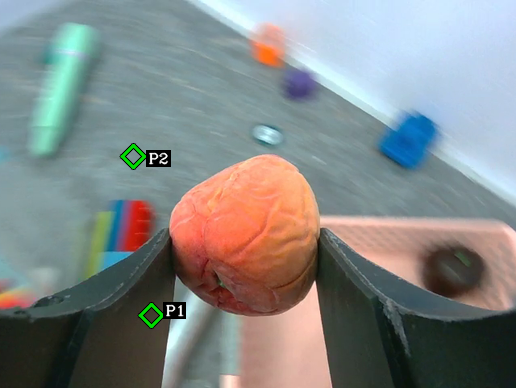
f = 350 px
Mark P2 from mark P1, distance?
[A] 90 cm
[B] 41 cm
[B] 41 cm
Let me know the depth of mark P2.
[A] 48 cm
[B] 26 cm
[A] 48 cm
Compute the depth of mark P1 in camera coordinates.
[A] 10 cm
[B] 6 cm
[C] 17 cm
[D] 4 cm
[A] 10 cm
